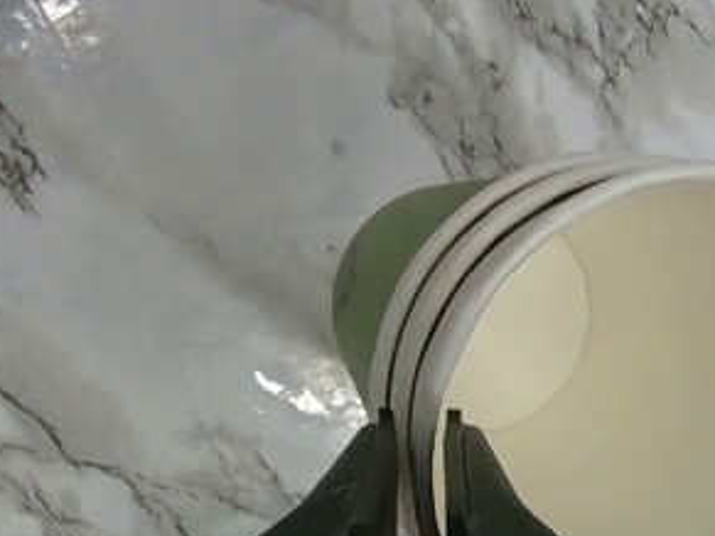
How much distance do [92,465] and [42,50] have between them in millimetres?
110

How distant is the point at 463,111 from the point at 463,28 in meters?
0.023

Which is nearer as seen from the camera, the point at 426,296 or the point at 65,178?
the point at 426,296

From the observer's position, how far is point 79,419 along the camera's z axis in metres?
0.268

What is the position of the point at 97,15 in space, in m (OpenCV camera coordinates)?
(-0.065, -0.063, 0.255)

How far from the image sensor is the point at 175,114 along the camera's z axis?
0.263m

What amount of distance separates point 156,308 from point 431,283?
12.7 cm

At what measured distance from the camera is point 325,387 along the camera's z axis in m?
0.281

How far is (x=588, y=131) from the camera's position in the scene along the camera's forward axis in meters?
0.289

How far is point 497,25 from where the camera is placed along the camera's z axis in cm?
27.8

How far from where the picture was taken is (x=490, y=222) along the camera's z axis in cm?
16.0

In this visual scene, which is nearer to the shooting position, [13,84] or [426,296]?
[426,296]

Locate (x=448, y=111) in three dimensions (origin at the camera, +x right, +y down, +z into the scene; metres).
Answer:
(0.026, -0.045, 0.278)

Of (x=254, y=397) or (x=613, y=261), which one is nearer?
(x=613, y=261)

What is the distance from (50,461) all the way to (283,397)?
0.065 meters

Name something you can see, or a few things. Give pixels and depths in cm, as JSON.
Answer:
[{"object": "paper cup", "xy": [701, 389], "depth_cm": 19.5}]

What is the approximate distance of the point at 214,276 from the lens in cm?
27.0

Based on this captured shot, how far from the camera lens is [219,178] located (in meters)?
0.267
